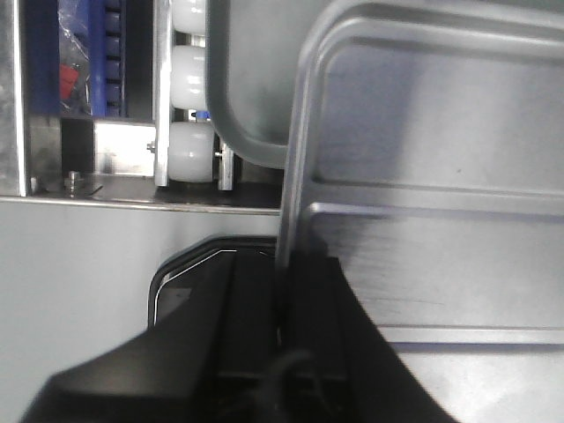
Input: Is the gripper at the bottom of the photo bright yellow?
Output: No, the gripper is black.
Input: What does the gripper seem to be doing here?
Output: It seems to be gripping or reaching for the rim of a grey tray.
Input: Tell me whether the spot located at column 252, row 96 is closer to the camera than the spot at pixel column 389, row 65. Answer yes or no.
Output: no
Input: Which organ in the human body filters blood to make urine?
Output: The kidney
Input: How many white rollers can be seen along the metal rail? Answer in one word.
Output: Three
